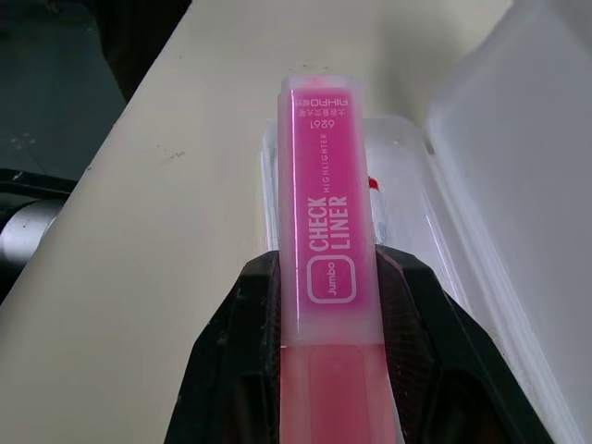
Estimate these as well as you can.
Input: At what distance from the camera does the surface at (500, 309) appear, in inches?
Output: It's roughly 6.0 in from the lens.
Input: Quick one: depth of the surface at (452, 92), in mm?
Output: Roughly 187 mm.
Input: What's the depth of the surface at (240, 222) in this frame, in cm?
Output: Roughly 18.3 cm.
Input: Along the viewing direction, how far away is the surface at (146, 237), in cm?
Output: The surface at (146, 237) sits about 17.5 cm away.
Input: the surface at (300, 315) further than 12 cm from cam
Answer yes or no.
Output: no
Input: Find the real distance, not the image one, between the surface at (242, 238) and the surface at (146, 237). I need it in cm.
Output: About 4.6 cm, straight-line.
